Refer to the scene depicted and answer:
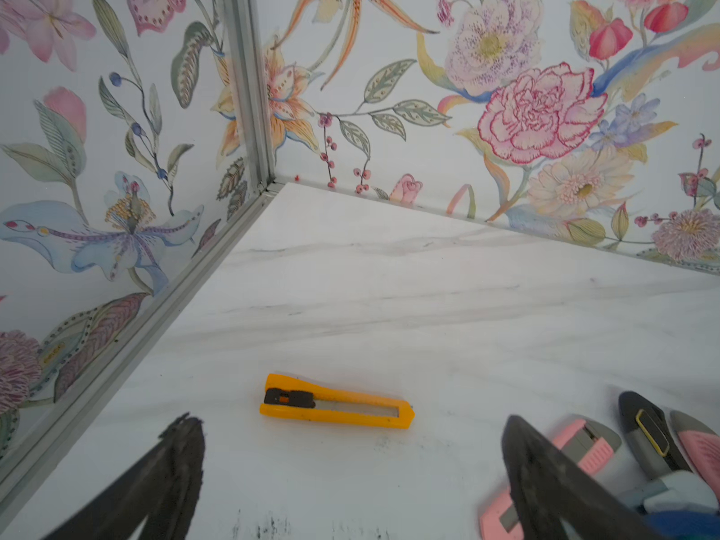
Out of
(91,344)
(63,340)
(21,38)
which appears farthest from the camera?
(91,344)

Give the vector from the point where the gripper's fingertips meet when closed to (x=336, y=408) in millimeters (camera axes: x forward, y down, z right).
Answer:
(184, 70, -20)

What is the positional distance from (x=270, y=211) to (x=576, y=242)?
1.728ft

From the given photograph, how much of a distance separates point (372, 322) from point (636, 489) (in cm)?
25.2

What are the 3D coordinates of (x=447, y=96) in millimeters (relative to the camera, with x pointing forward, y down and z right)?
(450, -244, 131)

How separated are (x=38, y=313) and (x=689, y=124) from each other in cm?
78.3

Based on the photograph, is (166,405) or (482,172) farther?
(482,172)

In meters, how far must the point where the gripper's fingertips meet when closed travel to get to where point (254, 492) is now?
0.198

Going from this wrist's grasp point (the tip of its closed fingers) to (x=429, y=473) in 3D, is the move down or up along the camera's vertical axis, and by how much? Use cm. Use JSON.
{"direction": "down", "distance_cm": 11.1}

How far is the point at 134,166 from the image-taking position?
33.8cm

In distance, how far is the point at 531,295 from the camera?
1.341 feet

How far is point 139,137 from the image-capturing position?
33.4 centimetres

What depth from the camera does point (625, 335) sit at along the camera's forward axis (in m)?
0.377

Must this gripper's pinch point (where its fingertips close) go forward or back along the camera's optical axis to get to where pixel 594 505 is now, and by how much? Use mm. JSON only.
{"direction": "back", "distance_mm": 33}

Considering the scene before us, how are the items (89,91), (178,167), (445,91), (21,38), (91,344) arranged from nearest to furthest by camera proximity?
(21,38), (89,91), (91,344), (178,167), (445,91)

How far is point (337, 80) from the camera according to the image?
18.50 inches

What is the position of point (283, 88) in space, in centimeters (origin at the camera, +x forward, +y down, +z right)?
(49.4, -28.2, -12.7)

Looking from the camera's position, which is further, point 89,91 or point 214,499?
point 89,91

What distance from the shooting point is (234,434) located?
263mm

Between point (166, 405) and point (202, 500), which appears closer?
point (202, 500)

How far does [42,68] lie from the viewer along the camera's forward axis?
0.239 meters

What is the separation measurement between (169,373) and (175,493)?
25.2 cm

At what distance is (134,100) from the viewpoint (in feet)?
1.044

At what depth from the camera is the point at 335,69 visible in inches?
18.15

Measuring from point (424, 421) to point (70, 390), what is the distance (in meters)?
0.366

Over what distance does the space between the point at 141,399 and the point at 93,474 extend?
5.7cm

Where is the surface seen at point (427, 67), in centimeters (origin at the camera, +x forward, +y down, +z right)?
(43.5, -27.5, 9.8)
